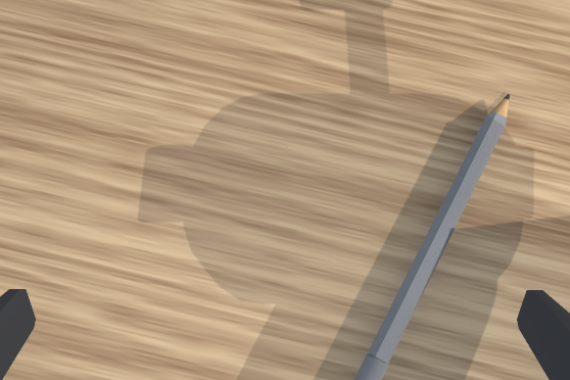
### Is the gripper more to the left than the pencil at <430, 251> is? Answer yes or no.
Yes.

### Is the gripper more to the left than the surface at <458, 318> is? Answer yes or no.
Yes.

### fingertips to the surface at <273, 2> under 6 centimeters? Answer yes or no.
No.

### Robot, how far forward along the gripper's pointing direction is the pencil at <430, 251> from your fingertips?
About 7 centimeters.

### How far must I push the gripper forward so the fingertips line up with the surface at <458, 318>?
About 6 centimeters.

